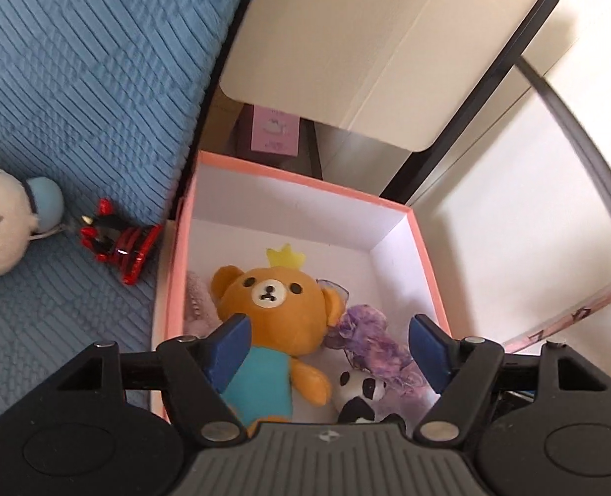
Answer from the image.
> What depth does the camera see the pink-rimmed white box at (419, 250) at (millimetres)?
477 mm.
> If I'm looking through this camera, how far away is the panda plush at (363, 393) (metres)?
0.386 m.
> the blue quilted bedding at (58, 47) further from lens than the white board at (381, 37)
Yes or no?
No.
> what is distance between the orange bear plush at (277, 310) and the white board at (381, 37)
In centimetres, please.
30.4 cm.
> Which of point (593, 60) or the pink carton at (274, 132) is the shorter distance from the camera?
Point (593, 60).
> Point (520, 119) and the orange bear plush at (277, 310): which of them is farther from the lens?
Point (520, 119).
